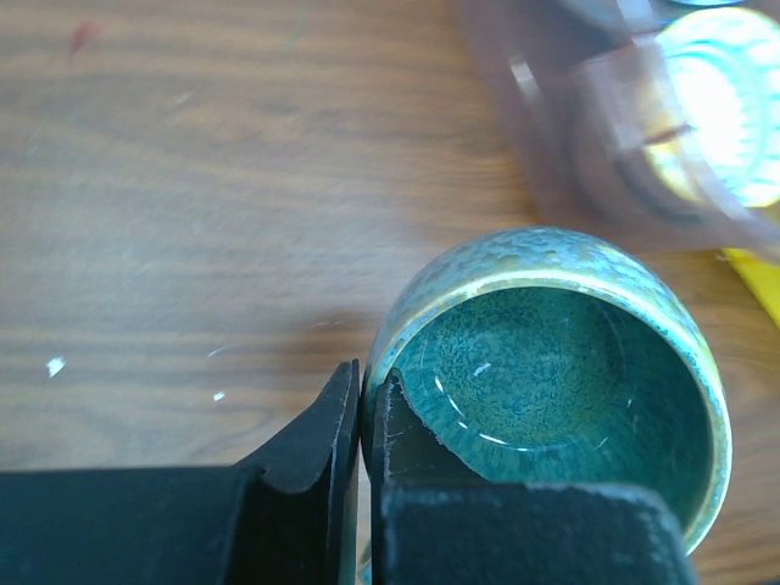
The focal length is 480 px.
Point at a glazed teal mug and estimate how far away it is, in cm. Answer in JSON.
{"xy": [553, 365], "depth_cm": 16.6}
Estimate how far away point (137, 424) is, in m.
0.270
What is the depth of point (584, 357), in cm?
16.3
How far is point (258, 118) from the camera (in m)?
0.301
